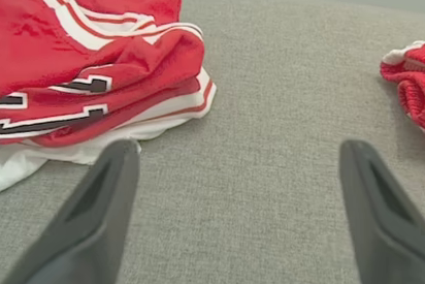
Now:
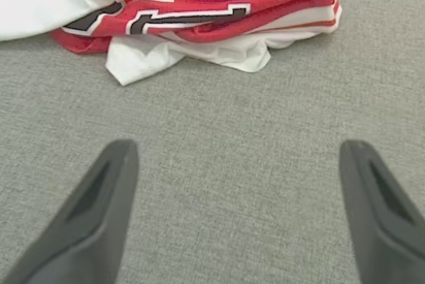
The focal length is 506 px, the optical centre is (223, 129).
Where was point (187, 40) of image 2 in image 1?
[45, 146]
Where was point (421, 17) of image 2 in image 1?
[296, 86]
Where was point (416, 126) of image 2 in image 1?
[289, 209]
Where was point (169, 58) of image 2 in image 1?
[28, 165]
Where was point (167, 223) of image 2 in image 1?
out of view
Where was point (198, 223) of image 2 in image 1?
out of view
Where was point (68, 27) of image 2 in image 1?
out of view
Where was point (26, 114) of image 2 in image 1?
out of view
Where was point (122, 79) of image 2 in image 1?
out of view
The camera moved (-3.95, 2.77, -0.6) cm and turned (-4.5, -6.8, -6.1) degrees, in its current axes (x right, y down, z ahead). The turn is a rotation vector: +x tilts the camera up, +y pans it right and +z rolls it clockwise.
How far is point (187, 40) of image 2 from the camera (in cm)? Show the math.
Match in image 1: (45, 146)
Lens distortion: small
Without the rotation = (45, 146) rotated by (4.5, 6.8, 6.1) degrees = (111, 91)
Shift in x = 111 − 187 = -76 px
Pixels from centre = 111 − 223 = -112 px
Depth = (focal length × move right − pixels from centre × move ahead) / shift = (506 × (-3.95) − (-112) × (-0.6)) / (-76) = (-1998.7 − 67.2) / (-76) = -2065.9 / (-76) = 27.2 cm
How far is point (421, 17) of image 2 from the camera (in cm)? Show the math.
Match in image 1: (296, 86)
Lens distortion: small
Without the rotation = (296, 86) rotated by (4.5, 6.8, 6.1) degrees = (366, 56)
Shift in x = 366 − 421 = -55 px
Pixels from centre = 366 − 223 = 143 px
Depth = (focal length × move right − pixels from centre × move ahead) / shift = (506 × (-3.95) − 143 × (-0.6)) / (-55) = (-1998.7 − (-85.8)) / (-55) = -1912.9 / (-55) = 34.8 cm
